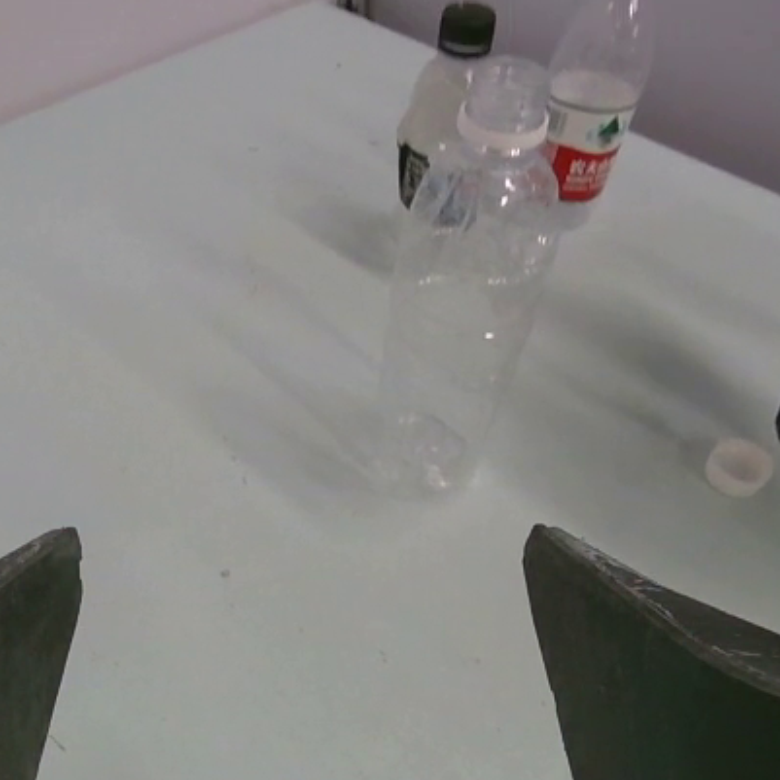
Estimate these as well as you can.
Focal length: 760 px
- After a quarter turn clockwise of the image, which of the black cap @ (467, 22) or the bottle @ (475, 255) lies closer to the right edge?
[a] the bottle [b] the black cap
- b
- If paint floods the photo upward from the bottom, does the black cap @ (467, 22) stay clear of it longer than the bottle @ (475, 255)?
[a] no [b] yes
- b
